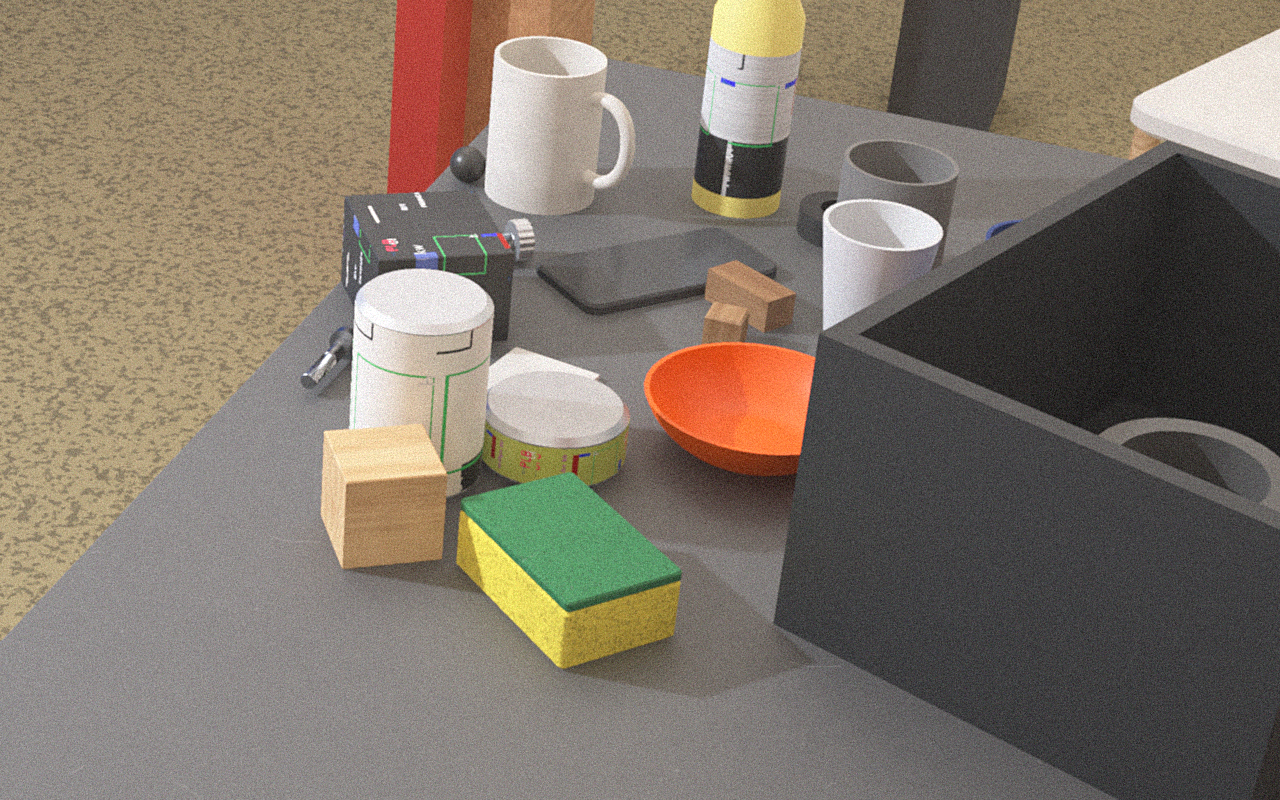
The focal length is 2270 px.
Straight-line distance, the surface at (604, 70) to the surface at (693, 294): 0.2 m.
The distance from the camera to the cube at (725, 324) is 1.4 m.
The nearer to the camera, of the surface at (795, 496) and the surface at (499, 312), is the surface at (795, 496).
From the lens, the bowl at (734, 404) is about 1.4 m away.
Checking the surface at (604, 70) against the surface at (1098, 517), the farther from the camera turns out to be the surface at (604, 70).
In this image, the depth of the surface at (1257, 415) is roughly 1.4 m.
